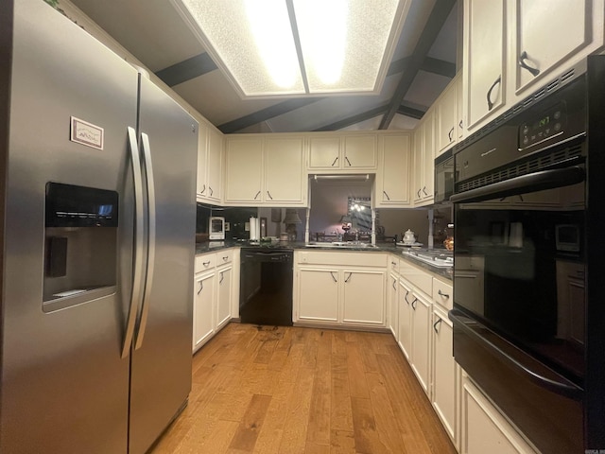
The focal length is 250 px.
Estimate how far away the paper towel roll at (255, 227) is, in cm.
331.8
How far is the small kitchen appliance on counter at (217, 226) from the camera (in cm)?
309.4
